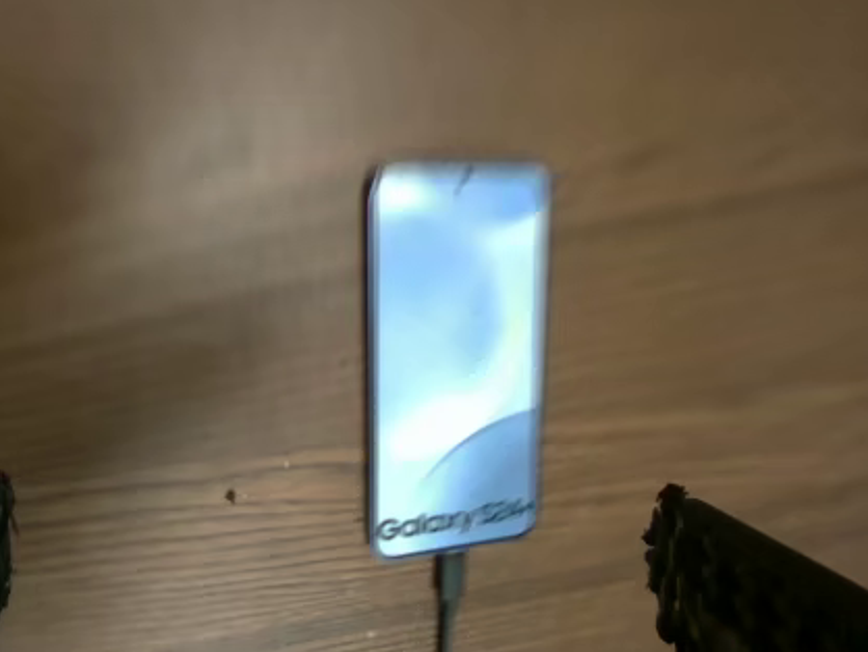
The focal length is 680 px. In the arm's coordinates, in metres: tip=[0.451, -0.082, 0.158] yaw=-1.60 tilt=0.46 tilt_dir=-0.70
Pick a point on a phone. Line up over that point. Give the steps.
Phone: pixel (457, 212)
Going straight down, the gripper lands at: (204, 336)
Offset right in the image ~ 0.096 m
Offset up in the image ~ 0.047 m
Image right, in the arm's axes = (cos(yaw), sin(yaw)) = (cos(-1.60), sin(-1.60)) = (-0.029, -1.000)
Image up, in the arm's axes = (-sin(yaw), cos(yaw)) = (1.000, -0.029)
Move = offset right * image right + offset up * image up = 0.096 * (-0.029, -1.000) + 0.047 * (1.000, -0.029) = (0.044, -0.097) m
Goal = tip + move = (0.451, -0.082) + (0.044, -0.097) = (0.495, -0.179) m
Distance to move = sqrt(0.044**2 + (-0.097)**2) = 0.107 m
Lined up to begin with (within 0.02 m)? 0.107 >= 0.02, so no
